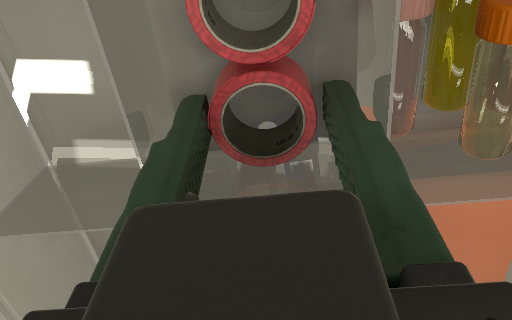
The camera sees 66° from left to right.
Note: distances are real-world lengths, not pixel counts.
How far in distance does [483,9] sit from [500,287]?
101 millimetres

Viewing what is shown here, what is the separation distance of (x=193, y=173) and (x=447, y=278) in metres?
0.08

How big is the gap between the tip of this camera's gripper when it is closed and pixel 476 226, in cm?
11.1

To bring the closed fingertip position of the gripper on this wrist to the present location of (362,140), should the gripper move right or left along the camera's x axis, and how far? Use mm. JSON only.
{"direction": "right", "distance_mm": 28}

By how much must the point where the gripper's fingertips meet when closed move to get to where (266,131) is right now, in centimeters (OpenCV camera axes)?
(0.1, 1.0, 1.5)

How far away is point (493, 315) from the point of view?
0.06m

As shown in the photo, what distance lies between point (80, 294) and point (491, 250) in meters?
0.18

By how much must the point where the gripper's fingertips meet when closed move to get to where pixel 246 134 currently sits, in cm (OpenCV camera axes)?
(-0.9, 1.2, 0.9)

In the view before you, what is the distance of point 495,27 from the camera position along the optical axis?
124 mm

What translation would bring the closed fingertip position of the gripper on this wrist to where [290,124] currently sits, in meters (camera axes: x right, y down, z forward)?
(0.011, 0.007, 0.008)

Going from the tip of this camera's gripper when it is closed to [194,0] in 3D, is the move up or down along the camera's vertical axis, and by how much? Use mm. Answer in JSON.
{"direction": "up", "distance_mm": 30}

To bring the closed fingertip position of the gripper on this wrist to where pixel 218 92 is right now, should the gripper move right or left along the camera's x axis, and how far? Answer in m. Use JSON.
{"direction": "left", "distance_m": 0.019}

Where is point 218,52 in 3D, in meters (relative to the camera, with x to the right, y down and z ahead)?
(-0.013, -0.038, 0.140)

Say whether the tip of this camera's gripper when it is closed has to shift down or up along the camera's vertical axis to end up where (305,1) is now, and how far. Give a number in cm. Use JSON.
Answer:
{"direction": "up", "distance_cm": 2.9}

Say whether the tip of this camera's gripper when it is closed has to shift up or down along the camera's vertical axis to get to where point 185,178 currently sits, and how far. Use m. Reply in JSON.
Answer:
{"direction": "down", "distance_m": 0.029}

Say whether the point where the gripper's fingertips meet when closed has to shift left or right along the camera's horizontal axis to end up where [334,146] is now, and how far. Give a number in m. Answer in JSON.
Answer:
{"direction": "right", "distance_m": 0.023}

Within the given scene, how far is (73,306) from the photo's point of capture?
7.6 centimetres

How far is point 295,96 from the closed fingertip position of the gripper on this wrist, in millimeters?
21

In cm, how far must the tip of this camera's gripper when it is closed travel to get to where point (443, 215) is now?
9.4

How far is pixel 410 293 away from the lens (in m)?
0.06
